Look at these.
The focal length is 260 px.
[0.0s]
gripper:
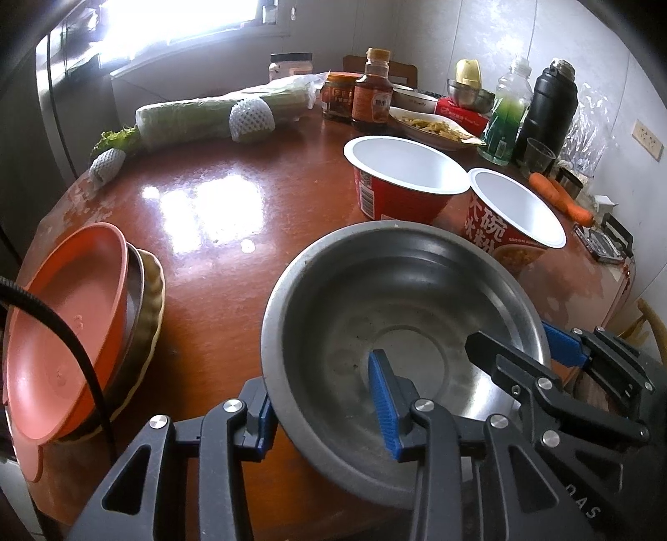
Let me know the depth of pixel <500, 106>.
about 28.1 centimeters
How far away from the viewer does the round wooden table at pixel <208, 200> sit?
about 22.2 centimeters
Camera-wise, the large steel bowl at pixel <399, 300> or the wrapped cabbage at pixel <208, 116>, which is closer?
the large steel bowl
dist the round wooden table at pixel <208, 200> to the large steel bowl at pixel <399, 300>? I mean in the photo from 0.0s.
about 20.2 centimeters
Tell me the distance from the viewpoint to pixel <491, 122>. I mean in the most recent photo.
about 31.5 centimeters
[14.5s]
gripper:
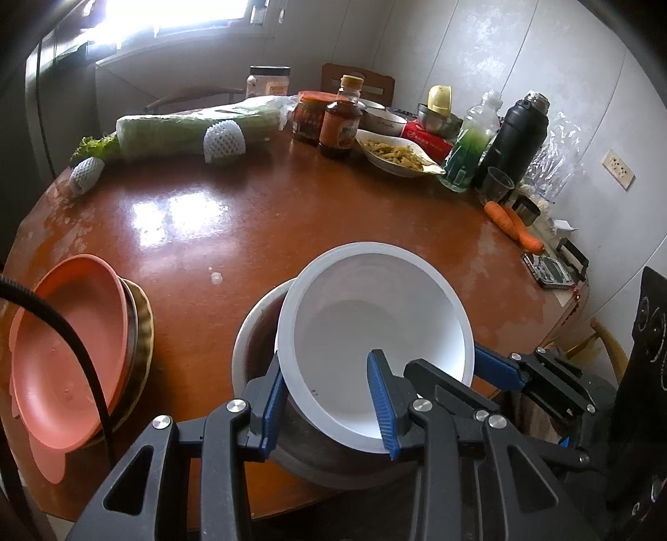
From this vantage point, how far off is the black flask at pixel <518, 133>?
about 33.9 centimeters
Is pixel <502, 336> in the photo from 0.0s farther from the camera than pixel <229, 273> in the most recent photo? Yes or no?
no
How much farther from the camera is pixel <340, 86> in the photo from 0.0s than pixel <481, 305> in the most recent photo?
6.4 centimeters
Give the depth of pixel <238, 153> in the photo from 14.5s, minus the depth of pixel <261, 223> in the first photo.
10.4 centimeters
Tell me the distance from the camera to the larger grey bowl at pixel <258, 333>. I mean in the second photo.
about 14.9 centimeters
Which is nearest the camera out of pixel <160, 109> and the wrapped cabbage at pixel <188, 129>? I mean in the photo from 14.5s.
the wrapped cabbage at pixel <188, 129>
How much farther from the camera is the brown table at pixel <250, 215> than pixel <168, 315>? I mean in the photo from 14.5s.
about 8.8 centimeters
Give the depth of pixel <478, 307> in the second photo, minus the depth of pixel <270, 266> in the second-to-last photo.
9.0 centimeters
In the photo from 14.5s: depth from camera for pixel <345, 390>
about 14.3 centimeters
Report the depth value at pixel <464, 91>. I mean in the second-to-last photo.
about 34.7 centimeters
